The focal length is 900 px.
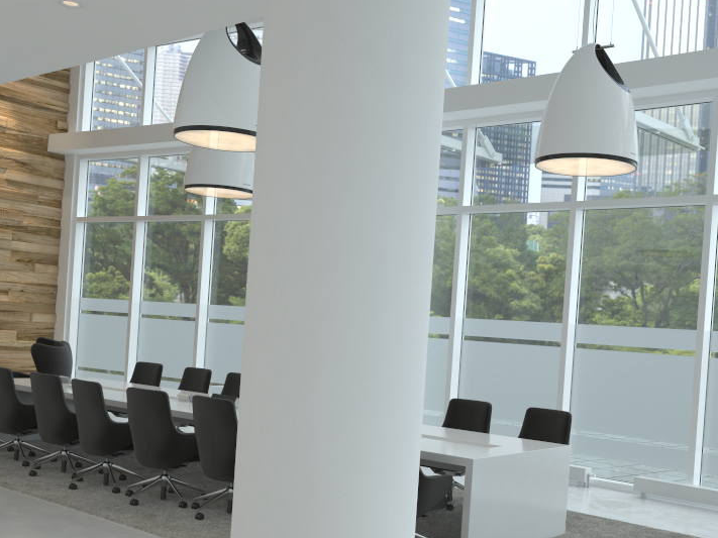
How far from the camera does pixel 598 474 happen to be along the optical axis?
985 cm

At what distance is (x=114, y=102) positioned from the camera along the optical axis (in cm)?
1601

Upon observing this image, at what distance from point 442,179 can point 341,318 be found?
900 cm

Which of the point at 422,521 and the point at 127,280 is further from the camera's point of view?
the point at 127,280

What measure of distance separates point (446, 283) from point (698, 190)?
11.1 feet

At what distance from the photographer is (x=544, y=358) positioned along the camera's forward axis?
34.3 feet

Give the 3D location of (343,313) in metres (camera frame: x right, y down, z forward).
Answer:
(-0.05, 0.14, 2.89)

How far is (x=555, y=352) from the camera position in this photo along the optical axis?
34.1 ft

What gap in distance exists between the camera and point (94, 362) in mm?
15760

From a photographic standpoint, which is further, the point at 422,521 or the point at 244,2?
the point at 422,521

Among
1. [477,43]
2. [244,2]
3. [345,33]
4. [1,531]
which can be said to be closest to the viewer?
[345,33]

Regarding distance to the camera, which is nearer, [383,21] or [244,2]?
[383,21]

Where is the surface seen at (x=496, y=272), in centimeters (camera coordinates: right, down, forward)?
(170, 4, 1104)

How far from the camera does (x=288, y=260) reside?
295cm

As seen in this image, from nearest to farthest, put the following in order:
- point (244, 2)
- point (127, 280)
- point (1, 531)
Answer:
point (244, 2), point (1, 531), point (127, 280)

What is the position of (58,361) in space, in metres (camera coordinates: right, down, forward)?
(-3.78, 1.18, 11.42)

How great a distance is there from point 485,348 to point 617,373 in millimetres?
1799

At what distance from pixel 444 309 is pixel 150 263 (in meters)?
5.88

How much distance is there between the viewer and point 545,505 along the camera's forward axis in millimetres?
6858

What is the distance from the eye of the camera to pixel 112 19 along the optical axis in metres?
4.84

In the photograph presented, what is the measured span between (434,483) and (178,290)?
9538 millimetres

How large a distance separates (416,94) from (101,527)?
478cm

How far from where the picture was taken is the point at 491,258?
36.5 ft
